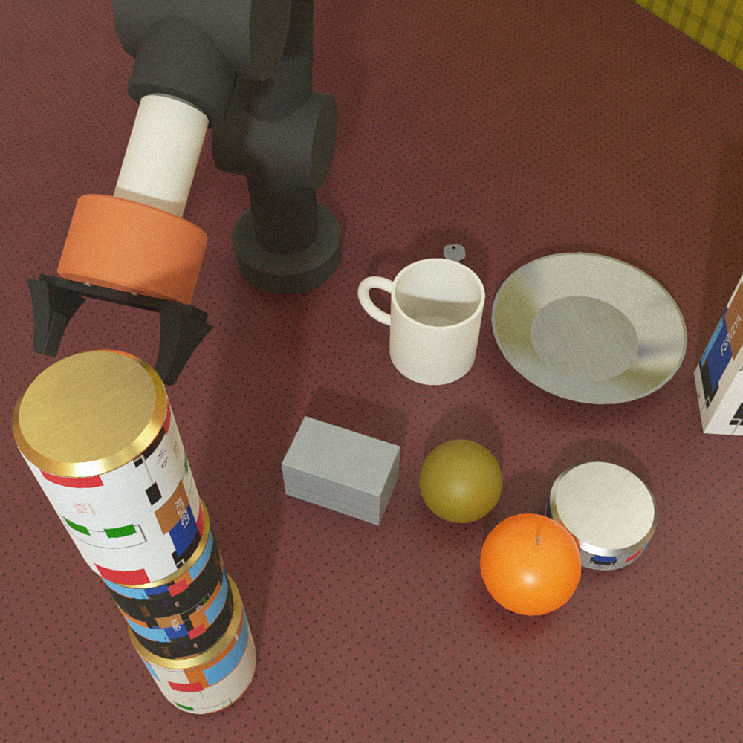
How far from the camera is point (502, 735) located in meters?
0.656

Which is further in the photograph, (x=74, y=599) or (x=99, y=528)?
(x=74, y=599)

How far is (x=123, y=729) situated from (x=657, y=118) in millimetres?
843

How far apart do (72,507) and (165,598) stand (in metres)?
0.112

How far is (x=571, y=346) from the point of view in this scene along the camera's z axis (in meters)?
0.855

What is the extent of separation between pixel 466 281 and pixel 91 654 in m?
0.435

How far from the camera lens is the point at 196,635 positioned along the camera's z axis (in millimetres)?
550

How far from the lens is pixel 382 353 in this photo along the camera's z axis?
85.5cm

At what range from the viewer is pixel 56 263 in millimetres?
918

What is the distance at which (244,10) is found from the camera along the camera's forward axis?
1.776 feet

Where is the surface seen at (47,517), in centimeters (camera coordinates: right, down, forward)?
(-26.7, 12.0, 75.5)

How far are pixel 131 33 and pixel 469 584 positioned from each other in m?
0.465

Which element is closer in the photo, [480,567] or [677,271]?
[480,567]

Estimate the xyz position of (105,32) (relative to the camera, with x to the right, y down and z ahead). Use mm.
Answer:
(-331, -423, 1145)

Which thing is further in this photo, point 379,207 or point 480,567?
point 379,207

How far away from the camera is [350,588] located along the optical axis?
0.720m

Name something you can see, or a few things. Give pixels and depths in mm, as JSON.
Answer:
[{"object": "plate", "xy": [589, 328], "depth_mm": 868}, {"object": "ball", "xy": [461, 481], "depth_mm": 705}]

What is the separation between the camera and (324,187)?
98.4cm
